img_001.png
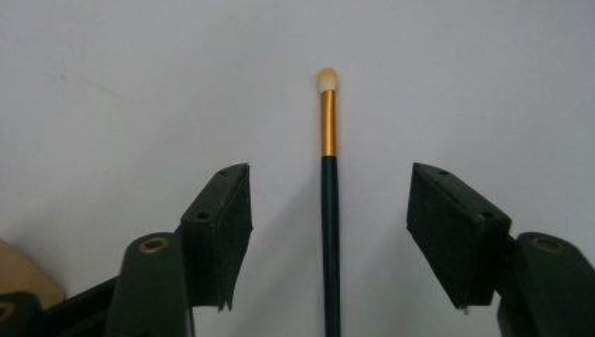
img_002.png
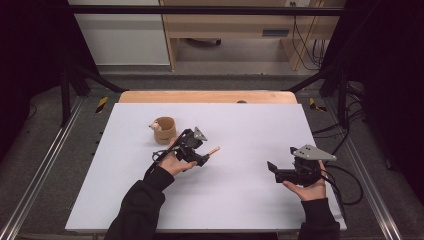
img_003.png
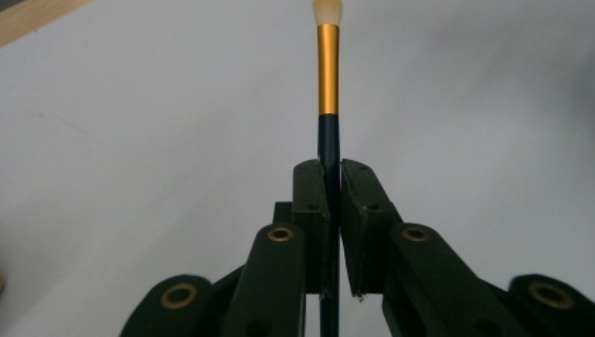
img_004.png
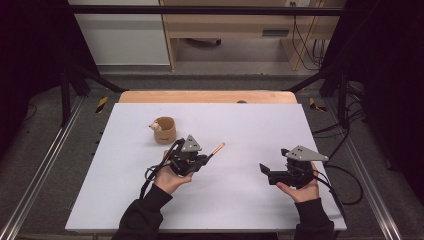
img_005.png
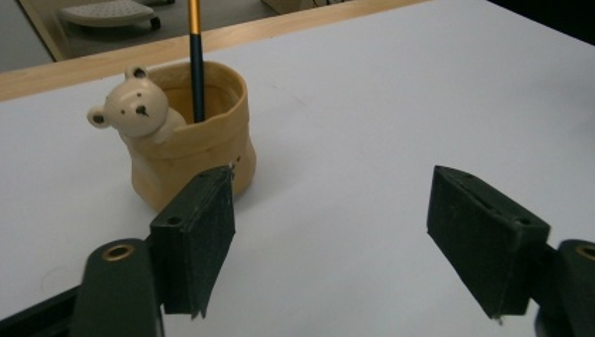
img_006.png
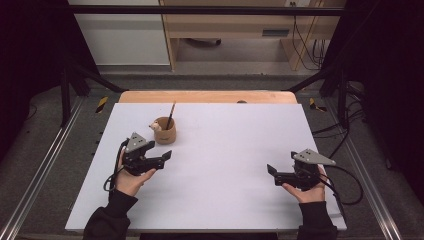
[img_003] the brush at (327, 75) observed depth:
0.095m
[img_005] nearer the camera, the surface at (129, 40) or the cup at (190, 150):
the cup at (190, 150)
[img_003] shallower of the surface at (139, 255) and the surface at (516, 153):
the surface at (139, 255)
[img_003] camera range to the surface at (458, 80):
0.250m
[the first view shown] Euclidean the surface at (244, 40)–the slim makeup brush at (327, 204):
0.108m
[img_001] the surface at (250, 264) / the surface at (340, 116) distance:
0.085m
